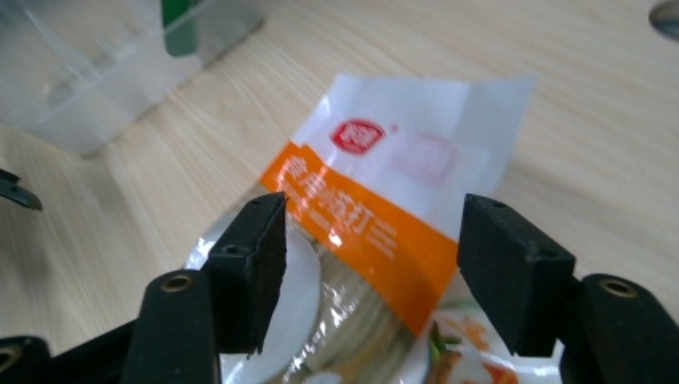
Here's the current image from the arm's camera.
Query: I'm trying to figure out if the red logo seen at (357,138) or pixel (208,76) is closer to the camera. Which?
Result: the red logo seen at (357,138)
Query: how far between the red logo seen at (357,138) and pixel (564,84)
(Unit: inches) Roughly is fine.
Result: 6 inches
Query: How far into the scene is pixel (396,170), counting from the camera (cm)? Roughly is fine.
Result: 17 centimeters
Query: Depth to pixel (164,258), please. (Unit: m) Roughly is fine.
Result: 0.23 meters
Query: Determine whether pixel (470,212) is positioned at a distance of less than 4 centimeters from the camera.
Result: no
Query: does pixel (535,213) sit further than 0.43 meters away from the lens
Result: no
